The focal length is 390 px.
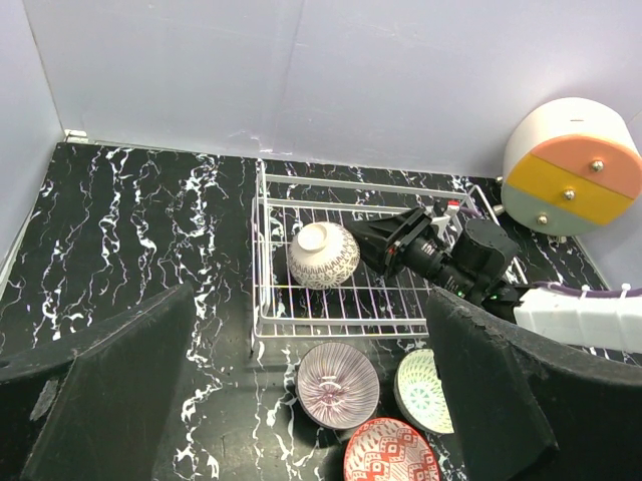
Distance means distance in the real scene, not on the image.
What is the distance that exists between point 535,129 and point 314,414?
70.3 cm

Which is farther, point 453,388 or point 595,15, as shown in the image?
point 595,15

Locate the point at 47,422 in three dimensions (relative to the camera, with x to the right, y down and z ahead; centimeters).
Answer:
(-4.6, 3.1, 6.8)

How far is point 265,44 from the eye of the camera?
671 mm

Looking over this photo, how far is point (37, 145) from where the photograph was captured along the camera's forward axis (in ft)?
2.14

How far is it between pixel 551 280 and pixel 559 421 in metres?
0.87

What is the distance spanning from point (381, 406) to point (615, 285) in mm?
676

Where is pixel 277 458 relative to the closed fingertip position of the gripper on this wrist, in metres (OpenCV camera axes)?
(-0.043, 0.249, 0.337)

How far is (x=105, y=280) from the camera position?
574mm

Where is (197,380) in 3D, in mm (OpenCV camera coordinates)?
(-155, 182, 520)

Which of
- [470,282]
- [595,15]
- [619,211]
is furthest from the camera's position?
[619,211]

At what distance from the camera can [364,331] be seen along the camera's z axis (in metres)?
0.63

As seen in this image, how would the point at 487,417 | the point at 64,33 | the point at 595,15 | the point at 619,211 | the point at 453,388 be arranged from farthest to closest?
the point at 619,211, the point at 595,15, the point at 64,33, the point at 453,388, the point at 487,417

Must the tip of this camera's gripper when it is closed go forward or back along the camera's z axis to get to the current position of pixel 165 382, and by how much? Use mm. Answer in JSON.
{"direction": "back", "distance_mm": 30}

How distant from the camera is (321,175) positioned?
841 millimetres

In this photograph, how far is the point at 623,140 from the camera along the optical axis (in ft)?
2.31

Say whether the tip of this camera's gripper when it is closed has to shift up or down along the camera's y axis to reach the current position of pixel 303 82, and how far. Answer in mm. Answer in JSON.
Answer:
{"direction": "up", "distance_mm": 320}

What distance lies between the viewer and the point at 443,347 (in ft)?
0.41

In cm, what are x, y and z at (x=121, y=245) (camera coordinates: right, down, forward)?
(-30.3, 0.2, 61.7)

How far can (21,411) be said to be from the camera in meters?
0.06

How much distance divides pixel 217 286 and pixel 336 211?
28.7 centimetres

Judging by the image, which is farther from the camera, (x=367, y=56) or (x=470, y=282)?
(x=367, y=56)

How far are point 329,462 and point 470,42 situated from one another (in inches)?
29.04

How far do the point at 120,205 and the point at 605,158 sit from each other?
86.7 centimetres

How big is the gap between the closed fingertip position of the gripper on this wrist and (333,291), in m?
0.52

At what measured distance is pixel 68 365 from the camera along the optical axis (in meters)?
0.07

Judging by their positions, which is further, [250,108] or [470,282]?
[250,108]
